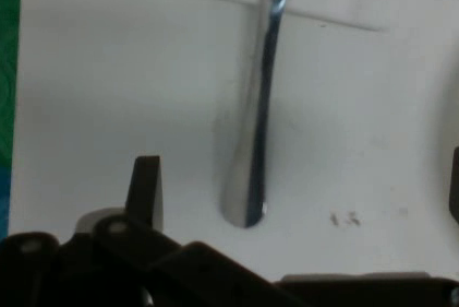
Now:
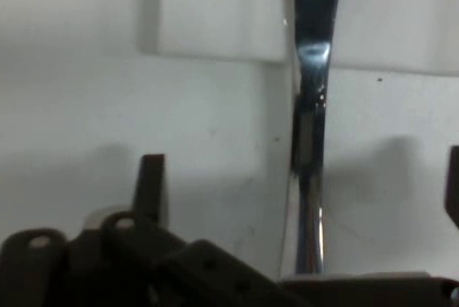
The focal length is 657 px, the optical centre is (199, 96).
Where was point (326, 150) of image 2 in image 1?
[281, 69]
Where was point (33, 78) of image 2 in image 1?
out of view
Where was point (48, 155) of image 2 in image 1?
[105, 48]
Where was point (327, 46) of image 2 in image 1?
out of view
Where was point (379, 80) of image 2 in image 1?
[322, 26]
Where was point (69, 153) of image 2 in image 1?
[118, 48]
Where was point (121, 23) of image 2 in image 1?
out of view
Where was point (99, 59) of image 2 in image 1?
out of view
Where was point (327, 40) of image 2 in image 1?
out of view
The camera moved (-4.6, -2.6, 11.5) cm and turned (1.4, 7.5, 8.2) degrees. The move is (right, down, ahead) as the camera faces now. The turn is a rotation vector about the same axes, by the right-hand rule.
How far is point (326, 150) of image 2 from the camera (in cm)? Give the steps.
Match in image 1: (281, 69)
Lens distortion: small
With the camera's turn undone = (281, 69) rotated by (-1.4, -7.5, -8.2) degrees = (191, 80)
Shift in x = 191 − 326 = -135 px
Pixels from centre = 191 − 199 = -8 px
Depth = (focal length × move right − pixels from centre × move ahead) ÷ shift = (657 × (-4.6) − (-8) × 11.5) ÷ (-135) = (-3022.2 − (-92)) ÷ (-135) = -2930.2 ÷ (-135) = 21.7 cm
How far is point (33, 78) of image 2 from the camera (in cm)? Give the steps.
Match in image 1: out of view, so can't triangulate
Depth ≈ 21.7 cm
